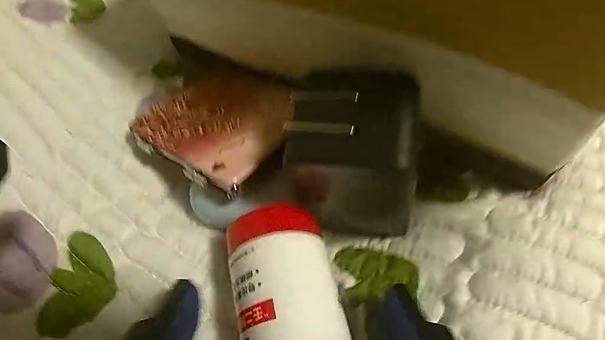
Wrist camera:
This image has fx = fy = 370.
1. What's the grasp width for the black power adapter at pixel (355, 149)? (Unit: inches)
Somewhere near 1.6 in.
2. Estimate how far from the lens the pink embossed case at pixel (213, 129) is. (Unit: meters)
About 0.145 m from the camera.
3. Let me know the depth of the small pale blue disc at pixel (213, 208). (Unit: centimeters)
Roughly 14.3 cm.
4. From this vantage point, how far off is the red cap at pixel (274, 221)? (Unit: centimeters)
Around 12.3 cm.
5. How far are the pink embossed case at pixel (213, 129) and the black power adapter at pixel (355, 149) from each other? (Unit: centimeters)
6.6 cm or so.
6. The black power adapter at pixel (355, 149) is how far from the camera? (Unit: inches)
That's 4.1 in.
